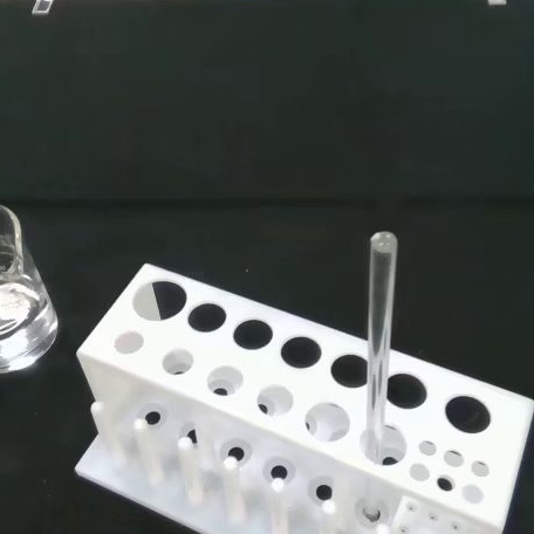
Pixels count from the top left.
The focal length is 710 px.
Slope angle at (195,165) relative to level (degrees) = 0
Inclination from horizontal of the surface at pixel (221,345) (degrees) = 7
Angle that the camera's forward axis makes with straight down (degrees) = 41
